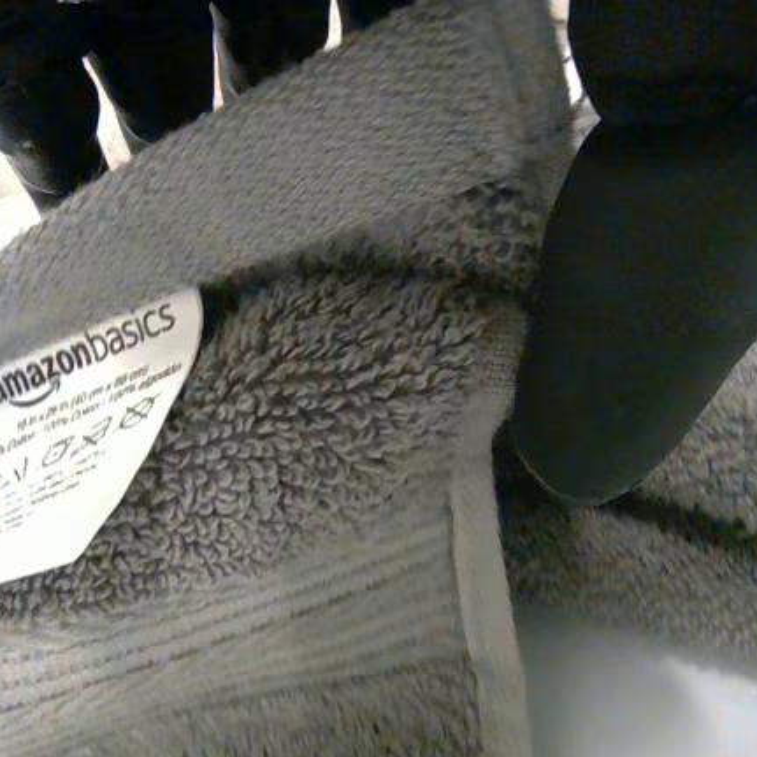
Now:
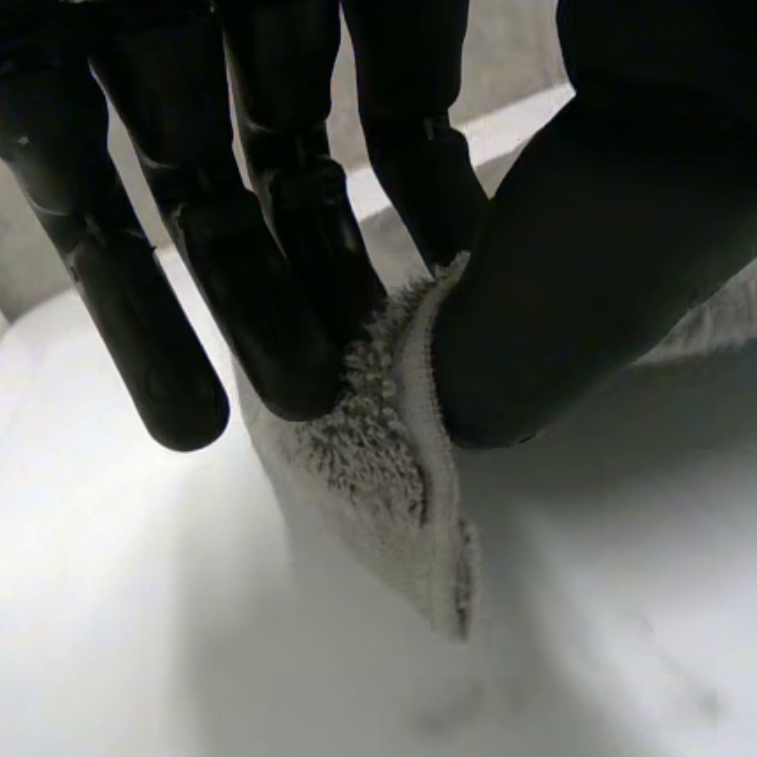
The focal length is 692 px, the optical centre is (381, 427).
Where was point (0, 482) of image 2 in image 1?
out of view
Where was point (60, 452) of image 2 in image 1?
out of view
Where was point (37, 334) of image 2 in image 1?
out of view
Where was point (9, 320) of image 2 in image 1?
out of view
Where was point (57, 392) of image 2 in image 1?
out of view
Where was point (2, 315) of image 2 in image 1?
out of view
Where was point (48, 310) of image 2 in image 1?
out of view
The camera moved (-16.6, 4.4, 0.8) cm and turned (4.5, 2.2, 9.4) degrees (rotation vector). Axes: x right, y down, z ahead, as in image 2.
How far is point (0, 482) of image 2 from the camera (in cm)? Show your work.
Same point in image 1: out of view, so can't triangulate
Depth by eye ~ 36.6 cm
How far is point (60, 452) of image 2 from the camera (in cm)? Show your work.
Same point in image 1: out of view, so can't triangulate
Depth by eye ~ 36.8 cm
